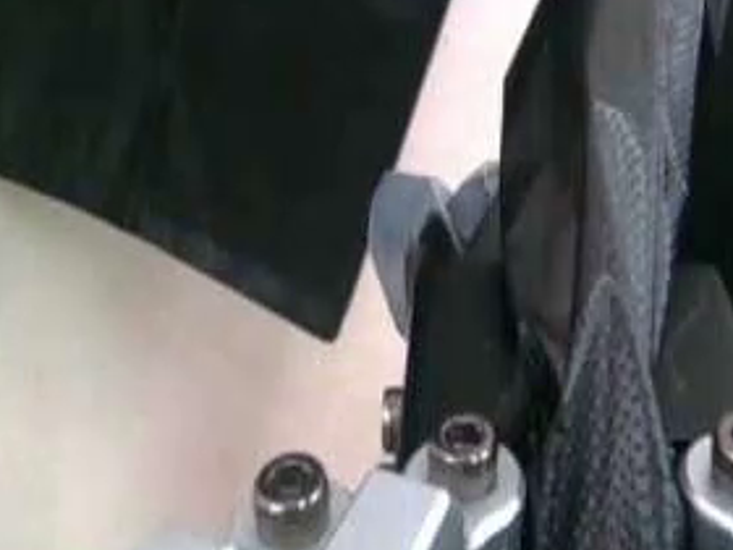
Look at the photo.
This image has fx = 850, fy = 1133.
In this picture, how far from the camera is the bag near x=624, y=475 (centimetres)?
9.0 centimetres
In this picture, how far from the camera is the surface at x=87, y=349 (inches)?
14.1 inches
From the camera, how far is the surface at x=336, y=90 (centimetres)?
28.8 centimetres
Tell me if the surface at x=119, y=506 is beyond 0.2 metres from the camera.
Yes
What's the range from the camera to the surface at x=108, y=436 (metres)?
0.377 metres
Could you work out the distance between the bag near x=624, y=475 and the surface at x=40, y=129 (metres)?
0.222 metres
